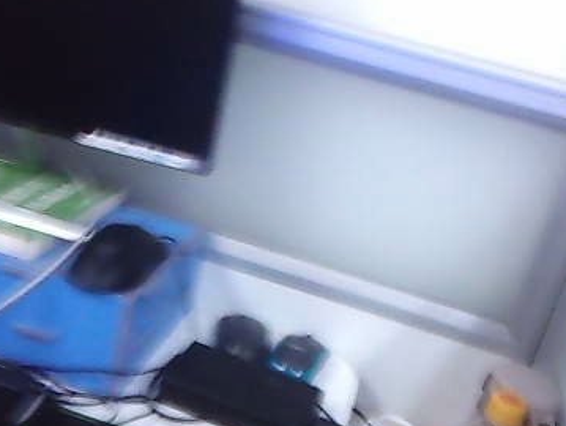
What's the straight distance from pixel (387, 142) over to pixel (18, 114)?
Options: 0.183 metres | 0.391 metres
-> 0.391 metres
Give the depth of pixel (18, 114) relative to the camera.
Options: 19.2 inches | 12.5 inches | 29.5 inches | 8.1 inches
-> 29.5 inches
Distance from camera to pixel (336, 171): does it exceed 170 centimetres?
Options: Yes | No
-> No
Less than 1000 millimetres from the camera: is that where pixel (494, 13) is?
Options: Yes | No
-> Yes
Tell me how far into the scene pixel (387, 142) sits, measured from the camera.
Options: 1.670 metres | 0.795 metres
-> 0.795 metres
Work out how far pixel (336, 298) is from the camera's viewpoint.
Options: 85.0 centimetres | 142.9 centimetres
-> 85.0 centimetres
